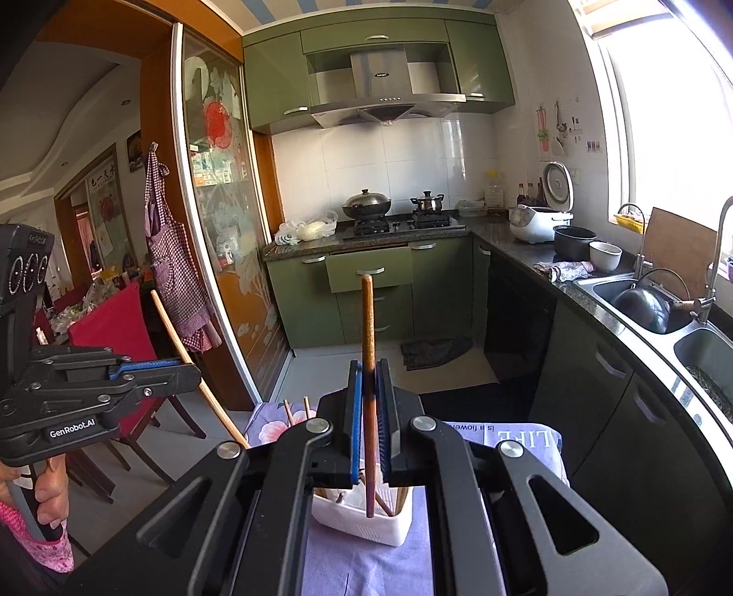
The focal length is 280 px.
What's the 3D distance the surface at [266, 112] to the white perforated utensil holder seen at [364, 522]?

approx. 195.3 centimeters

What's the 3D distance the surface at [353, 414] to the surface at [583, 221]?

approx. 161.5 centimeters

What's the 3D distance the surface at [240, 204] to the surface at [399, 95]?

approx. 112.4 centimeters

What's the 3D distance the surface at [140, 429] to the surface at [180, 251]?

approx. 86.5 centimeters

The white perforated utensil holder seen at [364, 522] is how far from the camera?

approx. 24.5 centimeters

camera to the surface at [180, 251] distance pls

approx. 104.4 centimeters

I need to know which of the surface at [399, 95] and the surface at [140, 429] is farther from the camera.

the surface at [399, 95]

